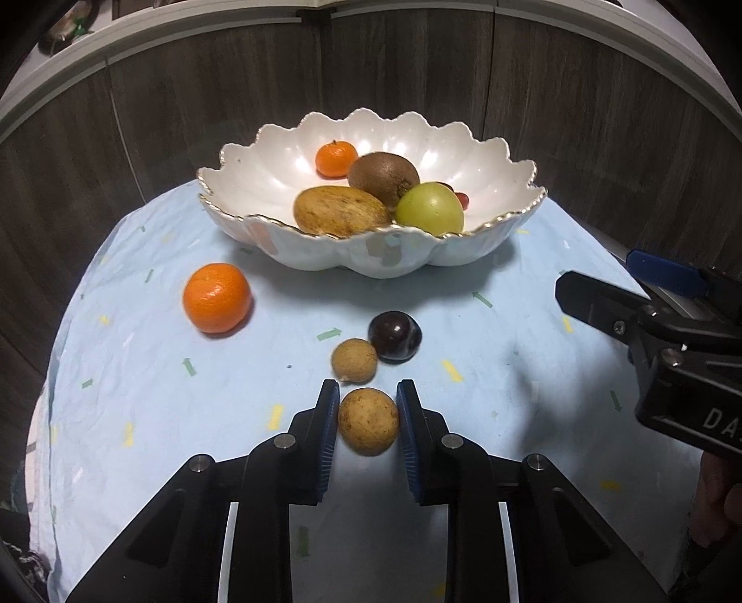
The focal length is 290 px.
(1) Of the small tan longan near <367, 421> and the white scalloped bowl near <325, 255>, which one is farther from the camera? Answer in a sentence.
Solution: Of the white scalloped bowl near <325, 255> and the small tan longan near <367, 421>, the camera is farther from the white scalloped bowl.
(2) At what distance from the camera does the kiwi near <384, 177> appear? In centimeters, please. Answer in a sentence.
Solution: The distance between the lens and the kiwi near <384, 177> is 19.8 centimeters.
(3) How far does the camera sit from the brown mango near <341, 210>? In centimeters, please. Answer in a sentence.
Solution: The brown mango near <341, 210> has a depth from the camera of 18.3 centimeters.
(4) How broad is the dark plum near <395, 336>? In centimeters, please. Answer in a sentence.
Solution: The dark plum near <395, 336> is approximately 2.5 centimeters in width.
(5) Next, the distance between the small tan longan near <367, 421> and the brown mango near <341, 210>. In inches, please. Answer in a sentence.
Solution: The actual distance between the small tan longan near <367, 421> and the brown mango near <341, 210> is close to 5.4 inches.
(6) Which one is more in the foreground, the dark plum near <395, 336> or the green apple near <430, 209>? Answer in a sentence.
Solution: Looking at the dark plum near <395, 336> and the green apple near <430, 209>, what sits nearer the lens is the dark plum.
